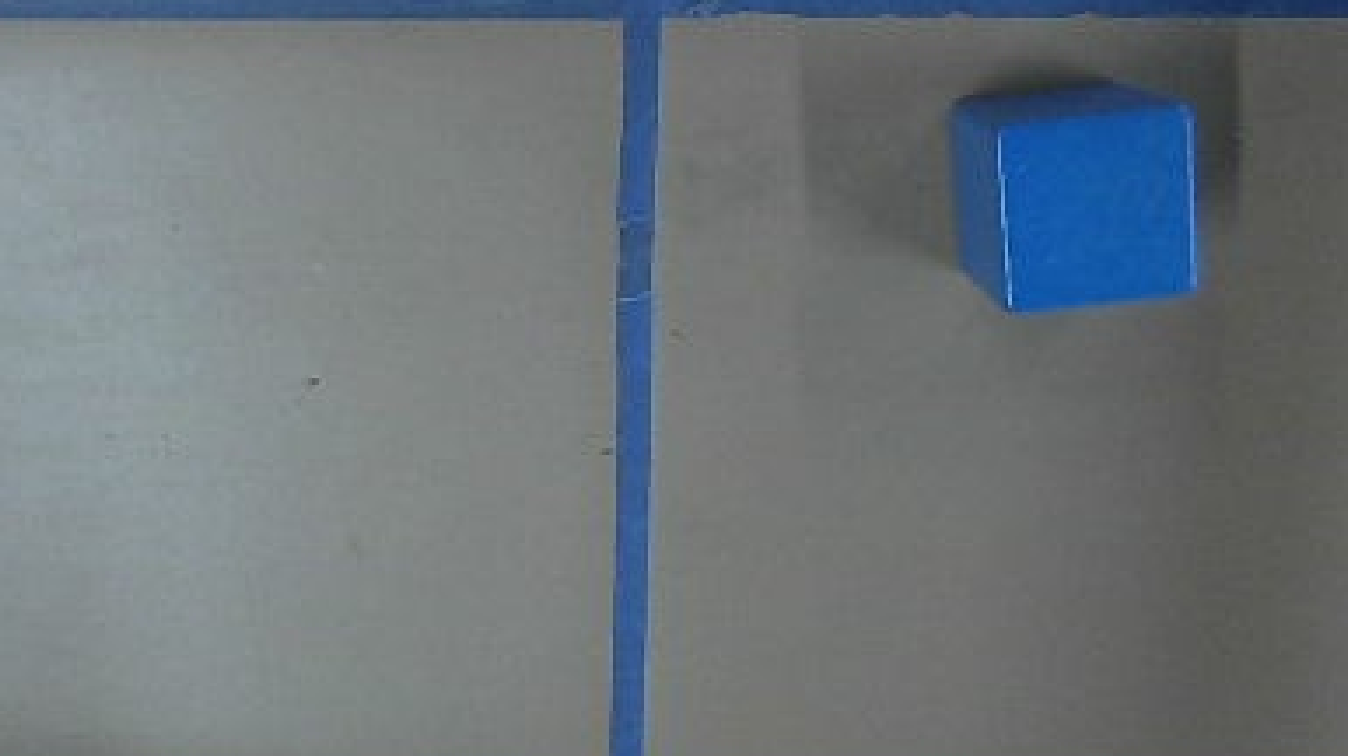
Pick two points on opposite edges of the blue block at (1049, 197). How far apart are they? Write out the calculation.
Real size ≈ 6.0 cm
Edge pixels: (958, 207), (1192, 184)
Apparent size = √((1192 - 958)² + (207 - 184)²) = 235 px
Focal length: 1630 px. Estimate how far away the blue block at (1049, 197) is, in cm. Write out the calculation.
Depth = focal length · real size / apparent size = 1630 · 6.0 / 235 = 41.6 cm
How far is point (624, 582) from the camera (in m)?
0.488
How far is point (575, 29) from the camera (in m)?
0.452
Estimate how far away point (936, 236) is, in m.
0.463
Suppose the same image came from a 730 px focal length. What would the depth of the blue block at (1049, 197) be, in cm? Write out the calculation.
Depth = focal length · real size / apparent size = 730 · 6.0 / 235 = 18.6 cm
